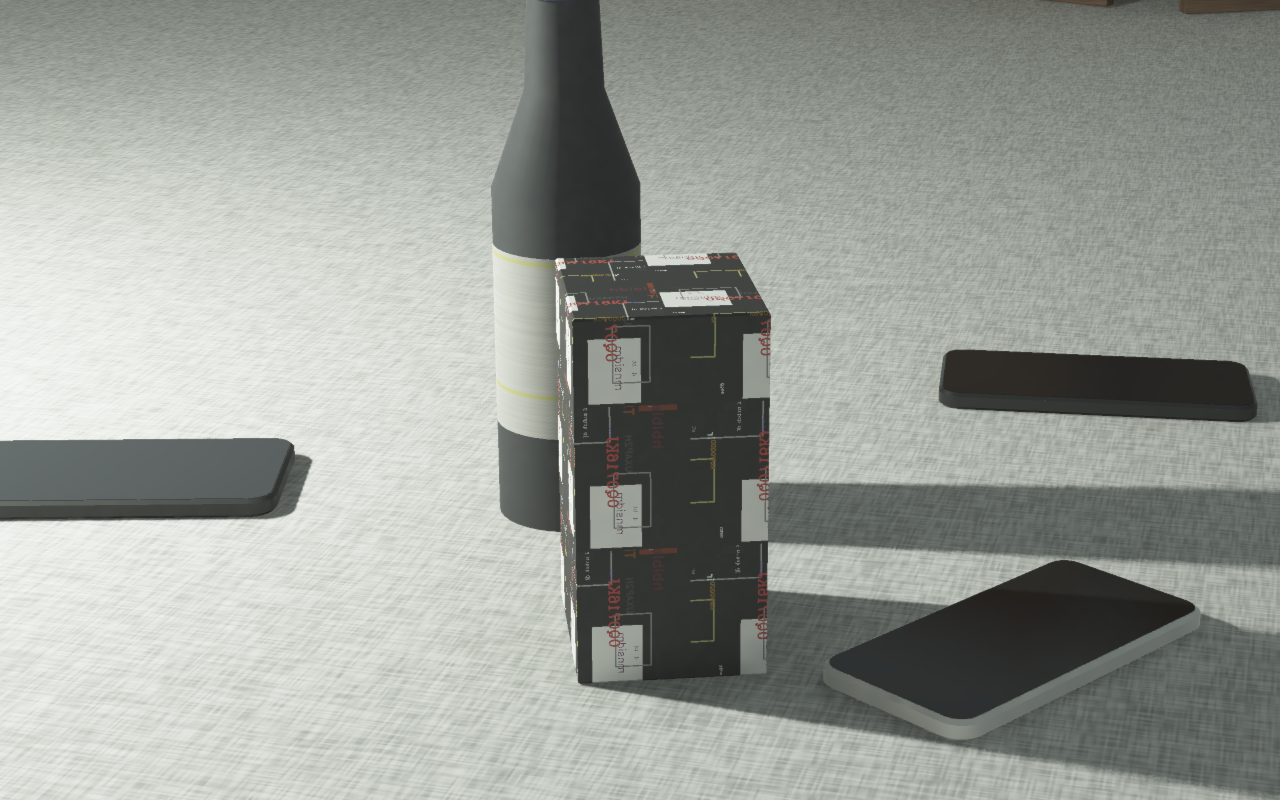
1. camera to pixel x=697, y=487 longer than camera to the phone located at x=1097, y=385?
nope
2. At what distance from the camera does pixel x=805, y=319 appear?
1218 millimeters
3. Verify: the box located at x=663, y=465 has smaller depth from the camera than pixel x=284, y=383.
yep
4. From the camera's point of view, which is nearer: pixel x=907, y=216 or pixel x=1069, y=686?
pixel x=1069, y=686
